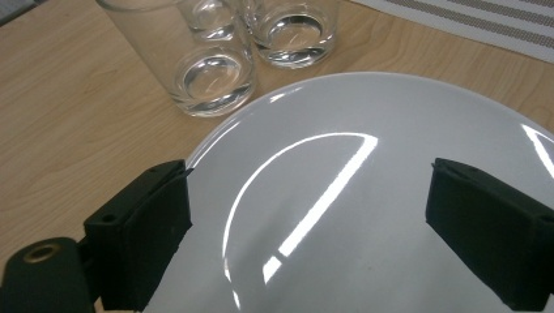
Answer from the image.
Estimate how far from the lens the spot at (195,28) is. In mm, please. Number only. 140
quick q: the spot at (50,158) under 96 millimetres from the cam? No.
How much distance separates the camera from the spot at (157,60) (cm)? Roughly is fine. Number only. 15
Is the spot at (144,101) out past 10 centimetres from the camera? Yes.
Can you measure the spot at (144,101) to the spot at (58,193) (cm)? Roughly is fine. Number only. 9
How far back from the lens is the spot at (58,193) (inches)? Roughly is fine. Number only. 7
